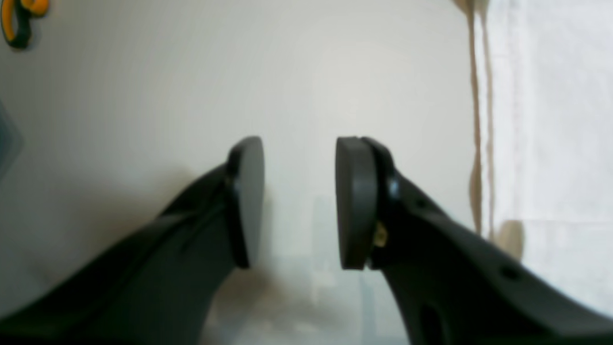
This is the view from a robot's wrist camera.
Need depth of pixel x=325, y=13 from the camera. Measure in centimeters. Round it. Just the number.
21

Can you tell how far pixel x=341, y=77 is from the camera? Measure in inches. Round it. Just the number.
8

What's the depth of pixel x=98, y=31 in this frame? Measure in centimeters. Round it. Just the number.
28

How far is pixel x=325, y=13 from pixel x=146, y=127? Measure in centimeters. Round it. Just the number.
17

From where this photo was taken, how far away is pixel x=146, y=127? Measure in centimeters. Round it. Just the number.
26

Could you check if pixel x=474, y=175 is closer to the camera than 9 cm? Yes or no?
No.

